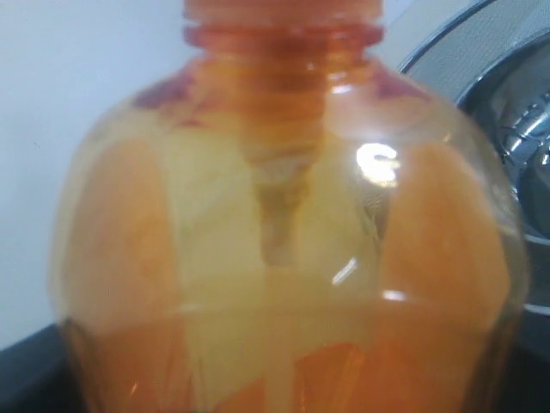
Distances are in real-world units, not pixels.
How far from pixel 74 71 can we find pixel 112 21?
55 millimetres

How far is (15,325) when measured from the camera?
0.458 metres

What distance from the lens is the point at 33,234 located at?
42.4cm

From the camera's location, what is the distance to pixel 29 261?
0.434 metres

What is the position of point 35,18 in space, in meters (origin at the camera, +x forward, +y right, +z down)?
(0.346, -0.192, -0.137)

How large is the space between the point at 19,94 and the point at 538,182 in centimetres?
38.9

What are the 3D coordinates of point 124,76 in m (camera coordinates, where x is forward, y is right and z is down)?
(0.388, -0.136, -0.101)

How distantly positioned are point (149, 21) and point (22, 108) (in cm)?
13.4

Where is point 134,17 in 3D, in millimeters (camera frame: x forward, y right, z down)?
(371, -120, -147)

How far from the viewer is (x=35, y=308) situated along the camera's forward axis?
456mm

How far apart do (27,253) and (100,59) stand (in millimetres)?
209

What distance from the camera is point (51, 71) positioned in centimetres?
36.7

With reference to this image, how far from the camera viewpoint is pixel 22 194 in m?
0.404

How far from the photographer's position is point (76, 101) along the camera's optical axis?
0.385 meters

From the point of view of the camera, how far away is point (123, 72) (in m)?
0.387

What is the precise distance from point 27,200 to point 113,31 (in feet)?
0.592

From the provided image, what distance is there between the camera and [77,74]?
375 mm

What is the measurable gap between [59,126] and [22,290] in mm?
185
